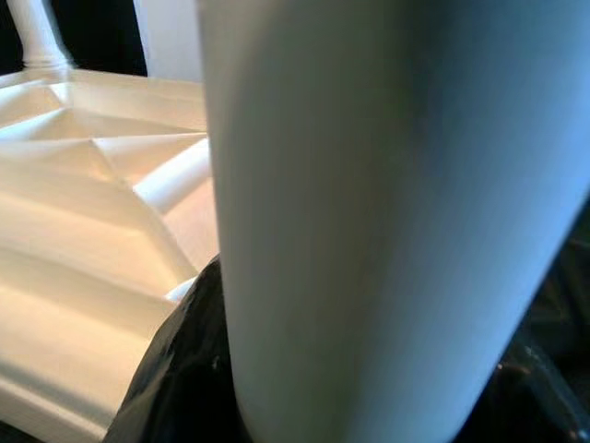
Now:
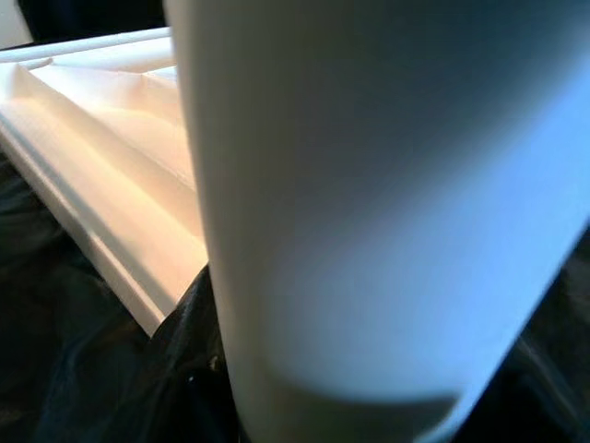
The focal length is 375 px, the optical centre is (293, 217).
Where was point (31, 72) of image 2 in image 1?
out of view
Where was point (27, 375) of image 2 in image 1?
out of view
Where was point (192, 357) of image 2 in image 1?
on the gripper
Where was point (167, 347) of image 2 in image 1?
on the gripper
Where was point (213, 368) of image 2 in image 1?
on the gripper
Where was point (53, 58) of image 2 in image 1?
out of view
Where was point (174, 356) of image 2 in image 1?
on the gripper
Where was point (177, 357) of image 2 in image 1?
on the gripper
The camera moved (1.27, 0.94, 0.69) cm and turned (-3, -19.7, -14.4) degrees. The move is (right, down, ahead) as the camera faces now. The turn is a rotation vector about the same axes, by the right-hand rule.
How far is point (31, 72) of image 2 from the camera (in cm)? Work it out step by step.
In image 1: out of view, so can't triangulate
Estimated depth ~ 29.5 cm
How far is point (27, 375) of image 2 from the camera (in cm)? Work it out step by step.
In image 1: out of view, so can't triangulate
Estimated depth ~ 12.4 cm
